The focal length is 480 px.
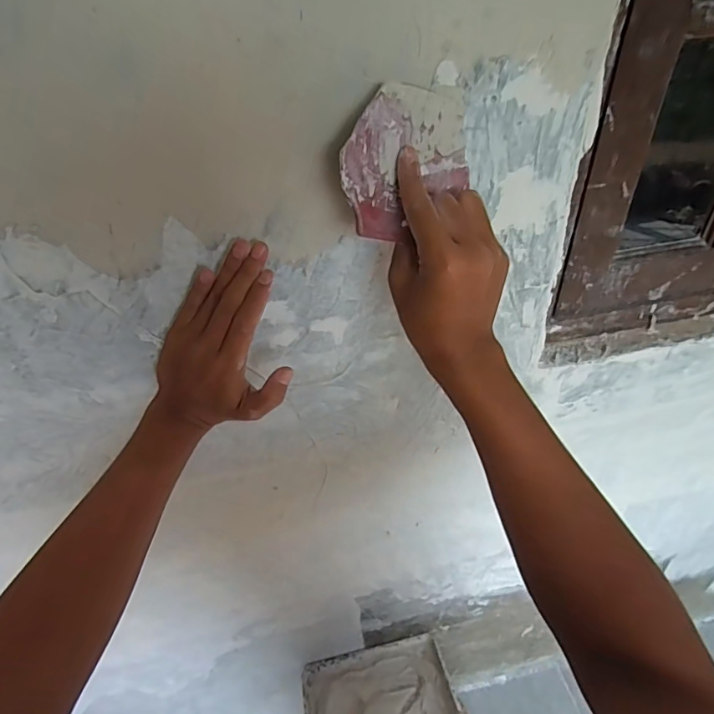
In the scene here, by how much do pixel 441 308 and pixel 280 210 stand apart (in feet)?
0.476

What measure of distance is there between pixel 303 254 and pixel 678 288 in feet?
1.421

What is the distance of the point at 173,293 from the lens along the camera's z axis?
386 mm

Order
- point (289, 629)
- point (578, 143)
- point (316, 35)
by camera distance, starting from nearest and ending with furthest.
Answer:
point (316, 35), point (578, 143), point (289, 629)

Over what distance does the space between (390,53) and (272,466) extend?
417 mm

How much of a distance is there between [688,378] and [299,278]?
0.505 meters

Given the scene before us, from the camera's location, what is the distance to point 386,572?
776 mm

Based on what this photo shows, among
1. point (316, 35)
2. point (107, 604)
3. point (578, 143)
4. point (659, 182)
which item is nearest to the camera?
point (316, 35)

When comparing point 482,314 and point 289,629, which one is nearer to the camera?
point 482,314

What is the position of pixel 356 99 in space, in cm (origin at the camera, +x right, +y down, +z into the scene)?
(0.0, -17.3, 32.5)

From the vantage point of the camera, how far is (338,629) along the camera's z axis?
0.891 metres

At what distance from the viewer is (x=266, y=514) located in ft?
1.987

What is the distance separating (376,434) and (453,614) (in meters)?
0.611

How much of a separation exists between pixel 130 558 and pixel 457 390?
0.272 metres

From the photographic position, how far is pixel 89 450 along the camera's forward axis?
474 mm

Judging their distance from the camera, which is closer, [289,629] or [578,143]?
[578,143]

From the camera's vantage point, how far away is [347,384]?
1.610 ft

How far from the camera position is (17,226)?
329mm

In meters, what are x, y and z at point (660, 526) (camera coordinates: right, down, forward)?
(0.559, 0.311, 0.889)

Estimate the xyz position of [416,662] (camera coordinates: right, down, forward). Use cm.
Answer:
(11.9, 60.9, 96.3)

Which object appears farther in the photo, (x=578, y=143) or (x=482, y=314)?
(x=578, y=143)

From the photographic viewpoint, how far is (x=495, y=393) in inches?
13.47

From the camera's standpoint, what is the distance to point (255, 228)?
1.208 ft
